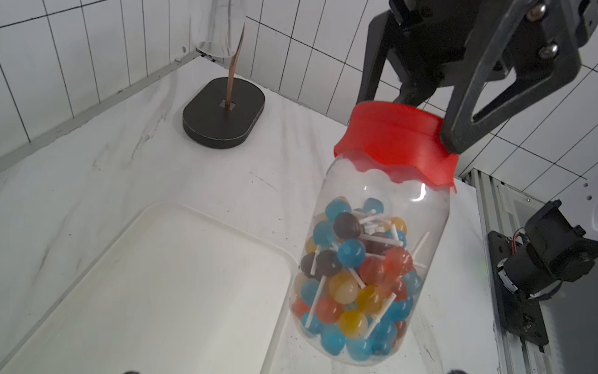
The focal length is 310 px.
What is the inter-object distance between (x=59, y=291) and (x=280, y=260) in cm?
24.9

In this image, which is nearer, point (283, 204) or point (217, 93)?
point (283, 204)

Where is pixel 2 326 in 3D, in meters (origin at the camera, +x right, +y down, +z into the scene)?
(-0.279, 0.123, 0.270)

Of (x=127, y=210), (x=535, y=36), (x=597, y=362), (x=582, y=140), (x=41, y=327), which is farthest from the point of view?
(x=582, y=140)

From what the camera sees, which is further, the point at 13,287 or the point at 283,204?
the point at 283,204

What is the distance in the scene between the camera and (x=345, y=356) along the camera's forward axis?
159mm

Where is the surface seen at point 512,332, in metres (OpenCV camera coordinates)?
(0.314, 0.202, 0.451)

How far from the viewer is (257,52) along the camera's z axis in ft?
2.54

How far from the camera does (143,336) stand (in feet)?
0.97

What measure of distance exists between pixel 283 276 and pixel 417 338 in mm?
191

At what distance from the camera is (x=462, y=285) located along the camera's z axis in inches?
19.24

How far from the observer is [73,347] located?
0.894ft

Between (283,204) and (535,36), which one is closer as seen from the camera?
(535,36)

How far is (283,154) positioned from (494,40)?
17.28 inches

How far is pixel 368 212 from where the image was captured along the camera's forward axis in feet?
0.52

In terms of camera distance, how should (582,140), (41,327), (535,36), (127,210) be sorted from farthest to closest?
(582,140) → (127,210) → (41,327) → (535,36)

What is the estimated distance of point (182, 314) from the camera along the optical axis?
0.32m

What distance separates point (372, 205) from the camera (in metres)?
0.16

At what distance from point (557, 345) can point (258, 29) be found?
79.7 centimetres

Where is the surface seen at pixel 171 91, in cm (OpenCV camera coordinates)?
(-24.4, -16.8, 59.2)

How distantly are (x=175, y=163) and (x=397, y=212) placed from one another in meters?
0.40

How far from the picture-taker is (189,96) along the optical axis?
602 mm
